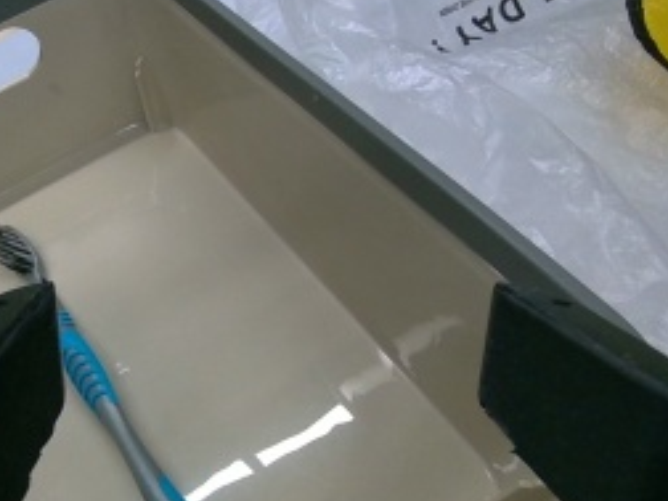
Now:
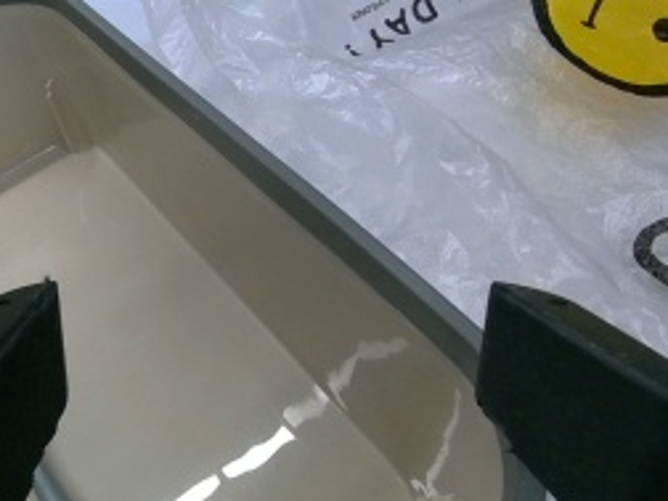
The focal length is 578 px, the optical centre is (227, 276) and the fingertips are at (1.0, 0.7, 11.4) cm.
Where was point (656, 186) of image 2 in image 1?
out of view
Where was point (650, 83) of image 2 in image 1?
out of view
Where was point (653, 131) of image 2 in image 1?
out of view
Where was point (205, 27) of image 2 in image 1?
[296, 16]
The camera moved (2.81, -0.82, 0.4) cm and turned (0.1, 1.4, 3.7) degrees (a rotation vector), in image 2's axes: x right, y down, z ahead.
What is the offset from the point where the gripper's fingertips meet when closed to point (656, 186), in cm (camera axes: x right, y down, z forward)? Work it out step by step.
In image 1: out of view, so can't triangulate
Depth by eye ≈ 23.3 cm
Right of the camera ≈ 17.5 cm
Down from the camera ≈ -3.7 cm
From the fingertips = (right, down, depth) − fingertips = (17.5, -3.7, 23.3) − (1.0, 0.7, 11.4) = (16.5, -4.4, 11.9) cm
If I closed now, would that point be between the fingertips? no
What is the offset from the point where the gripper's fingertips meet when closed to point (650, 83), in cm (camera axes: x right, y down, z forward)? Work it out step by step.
In image 1: out of view, so can't triangulate
Depth by eye ≈ 23.9 cm
Right of the camera ≈ 17.7 cm
Down from the camera ≈ -8.1 cm
From the fingertips = (right, down, depth) − fingertips = (17.7, -8.1, 23.9) − (1.0, 0.7, 11.4) = (16.7, -8.8, 12.5) cm
If I closed now, would that point be between the fingertips? no
